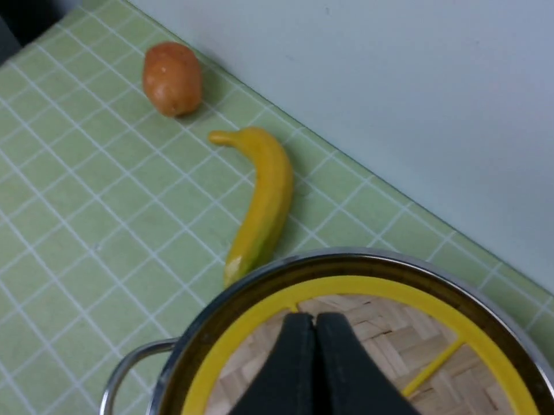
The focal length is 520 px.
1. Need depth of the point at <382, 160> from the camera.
44 cm
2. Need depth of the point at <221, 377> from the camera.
31 cm
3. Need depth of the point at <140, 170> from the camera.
49 cm
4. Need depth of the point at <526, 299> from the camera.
40 cm
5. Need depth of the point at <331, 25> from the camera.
37 cm
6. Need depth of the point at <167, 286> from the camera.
43 cm
